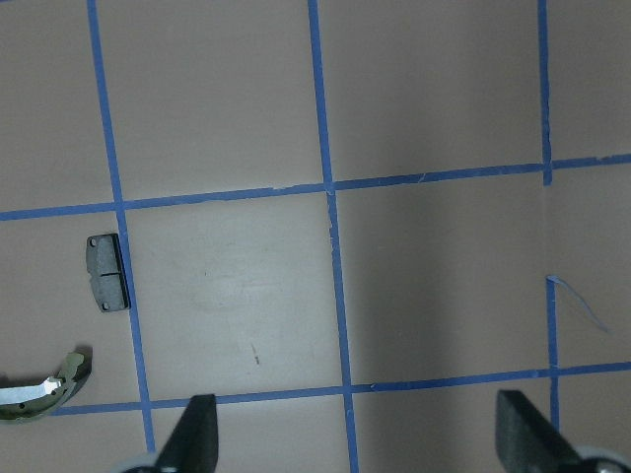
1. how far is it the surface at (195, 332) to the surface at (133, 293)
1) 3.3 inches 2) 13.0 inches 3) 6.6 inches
1
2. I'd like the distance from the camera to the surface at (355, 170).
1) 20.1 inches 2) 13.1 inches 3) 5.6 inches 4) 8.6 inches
1
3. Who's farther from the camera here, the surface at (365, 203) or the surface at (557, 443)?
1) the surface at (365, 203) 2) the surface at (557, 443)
1
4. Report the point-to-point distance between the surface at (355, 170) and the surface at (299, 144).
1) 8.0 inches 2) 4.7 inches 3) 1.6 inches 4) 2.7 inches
4
